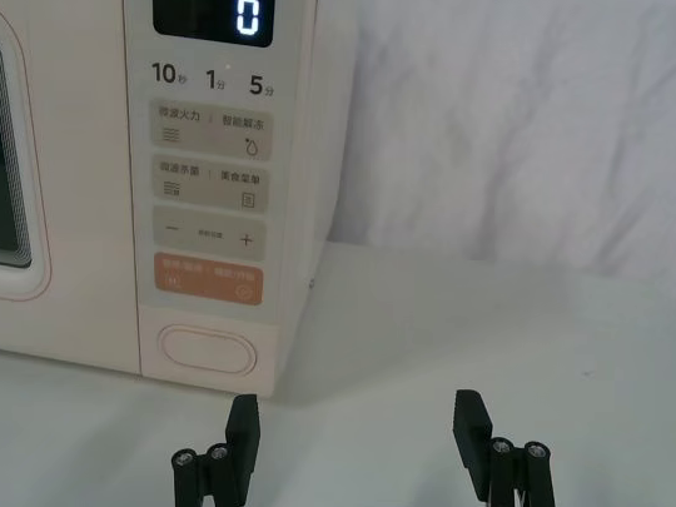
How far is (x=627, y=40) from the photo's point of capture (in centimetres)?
50.6

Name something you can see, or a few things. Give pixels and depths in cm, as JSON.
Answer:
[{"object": "button", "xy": [205, 348], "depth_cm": 27.8}]

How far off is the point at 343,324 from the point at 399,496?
156mm

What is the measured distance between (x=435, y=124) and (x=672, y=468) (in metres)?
0.388

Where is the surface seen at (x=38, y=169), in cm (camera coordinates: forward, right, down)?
(24.5, -15.1, -4.2)

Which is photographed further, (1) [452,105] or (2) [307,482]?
(1) [452,105]

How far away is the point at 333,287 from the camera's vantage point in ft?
1.456

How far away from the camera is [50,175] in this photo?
244 millimetres

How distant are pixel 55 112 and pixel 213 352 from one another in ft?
0.483

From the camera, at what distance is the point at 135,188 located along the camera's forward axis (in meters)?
0.241

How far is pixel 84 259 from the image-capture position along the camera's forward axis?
0.263 metres

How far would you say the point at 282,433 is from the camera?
285 millimetres

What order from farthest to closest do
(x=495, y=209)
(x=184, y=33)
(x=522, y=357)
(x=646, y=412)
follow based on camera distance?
1. (x=495, y=209)
2. (x=522, y=357)
3. (x=646, y=412)
4. (x=184, y=33)

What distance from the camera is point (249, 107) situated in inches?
8.62

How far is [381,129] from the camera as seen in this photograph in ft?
1.834

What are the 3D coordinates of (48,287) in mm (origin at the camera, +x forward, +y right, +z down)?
(274, -163, 19)

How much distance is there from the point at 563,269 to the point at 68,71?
570 millimetres

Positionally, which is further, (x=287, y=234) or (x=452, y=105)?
(x=452, y=105)
